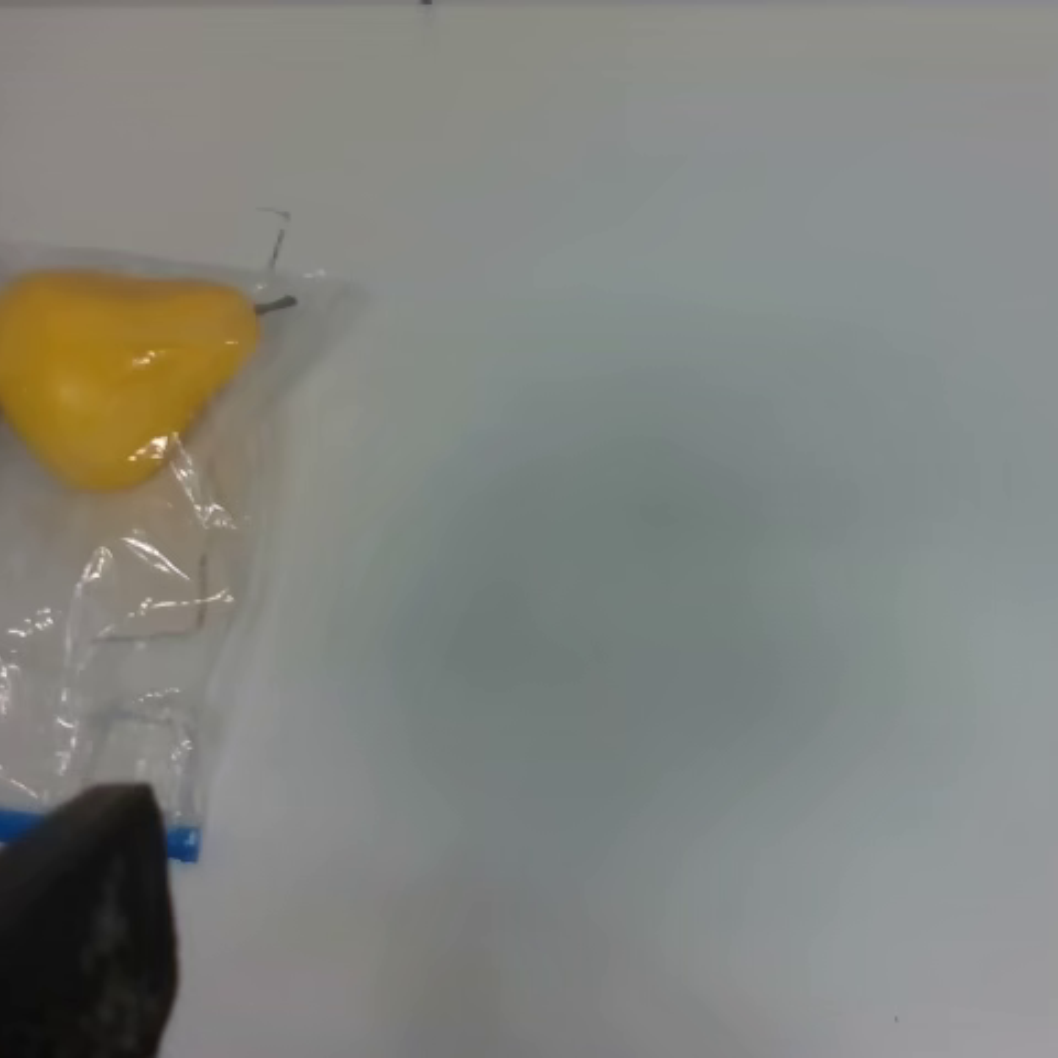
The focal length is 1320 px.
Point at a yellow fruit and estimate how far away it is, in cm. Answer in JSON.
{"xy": [109, 364], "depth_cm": 46.5}
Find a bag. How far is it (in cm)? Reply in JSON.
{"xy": [100, 640], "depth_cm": 45.9}
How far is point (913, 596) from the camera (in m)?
0.452
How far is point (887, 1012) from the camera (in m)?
0.365
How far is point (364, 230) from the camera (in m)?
0.583
